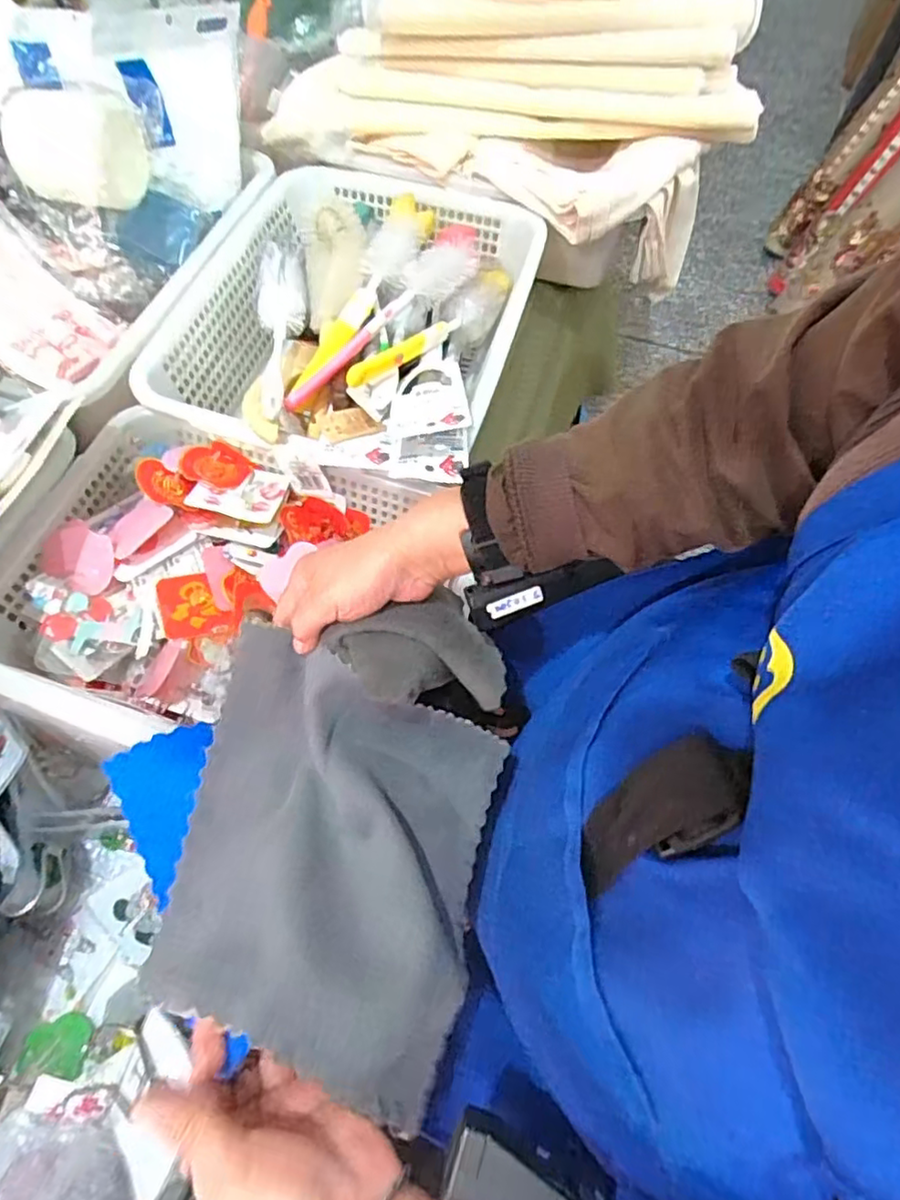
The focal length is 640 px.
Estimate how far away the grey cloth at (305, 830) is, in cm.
41.2
